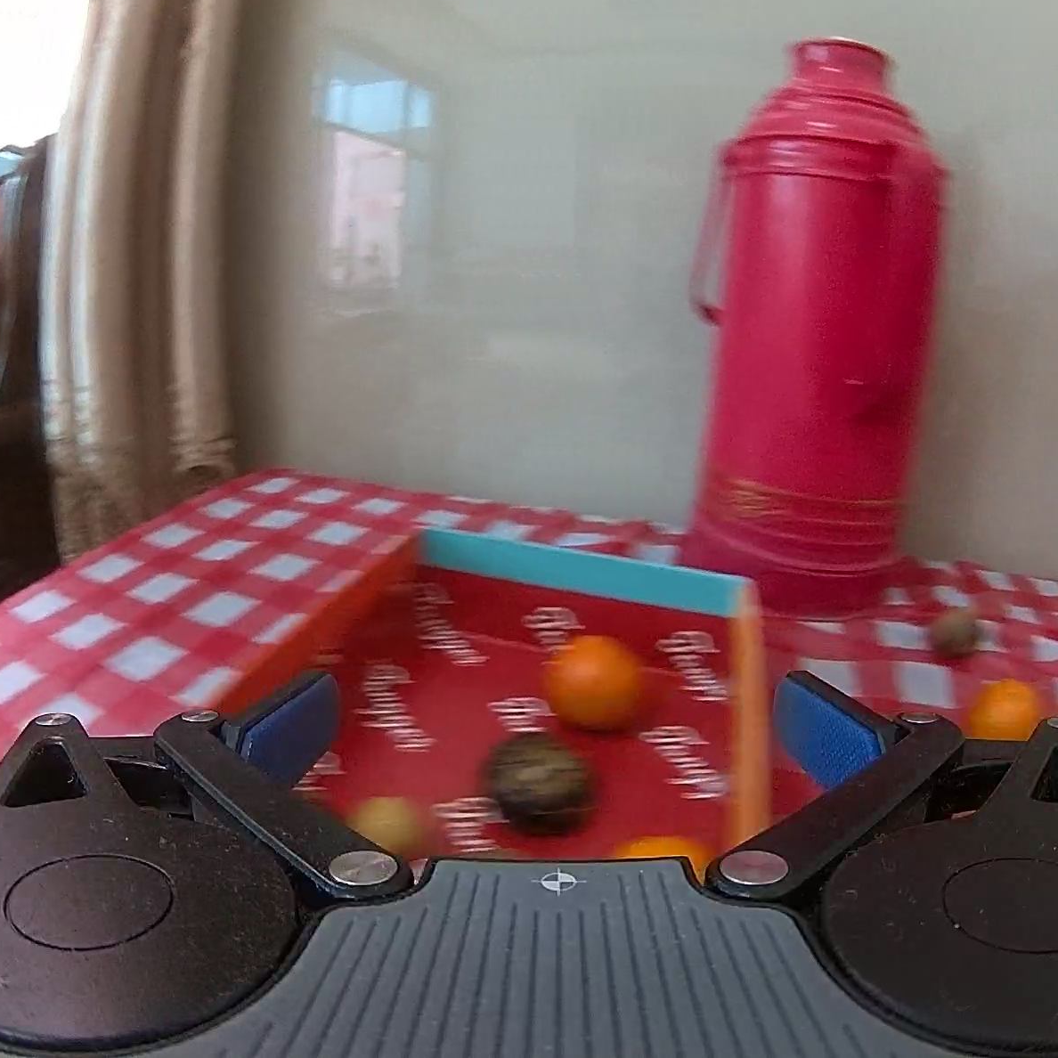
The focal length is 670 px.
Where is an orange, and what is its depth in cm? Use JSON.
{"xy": [596, 678], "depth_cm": 26.5}
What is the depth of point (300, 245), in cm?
57.2
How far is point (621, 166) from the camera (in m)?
0.48
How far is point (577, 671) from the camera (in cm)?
26.8
